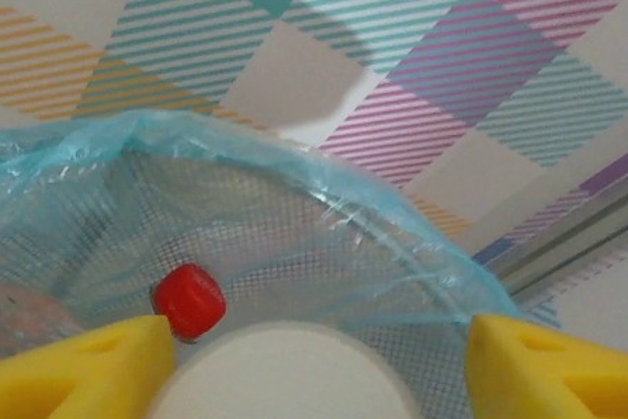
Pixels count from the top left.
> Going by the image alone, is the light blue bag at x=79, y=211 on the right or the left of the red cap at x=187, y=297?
left
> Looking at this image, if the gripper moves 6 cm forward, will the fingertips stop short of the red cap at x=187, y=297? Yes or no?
yes
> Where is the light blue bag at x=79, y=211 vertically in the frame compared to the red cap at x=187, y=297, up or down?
up
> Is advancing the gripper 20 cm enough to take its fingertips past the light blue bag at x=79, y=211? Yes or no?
yes
